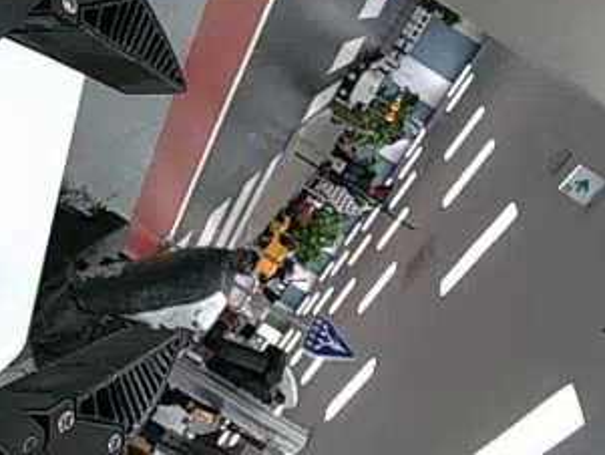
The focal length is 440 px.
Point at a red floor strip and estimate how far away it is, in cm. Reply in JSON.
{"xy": [206, 93], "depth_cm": 298.4}
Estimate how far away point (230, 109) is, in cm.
331.1
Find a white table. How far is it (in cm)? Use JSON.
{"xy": [23, 174], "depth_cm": 51.1}
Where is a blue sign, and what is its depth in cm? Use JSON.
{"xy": [324, 341], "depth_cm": 382.4}
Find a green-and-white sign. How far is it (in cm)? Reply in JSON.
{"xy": [581, 186], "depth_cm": 303.8}
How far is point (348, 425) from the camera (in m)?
5.072
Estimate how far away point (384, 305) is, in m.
6.430
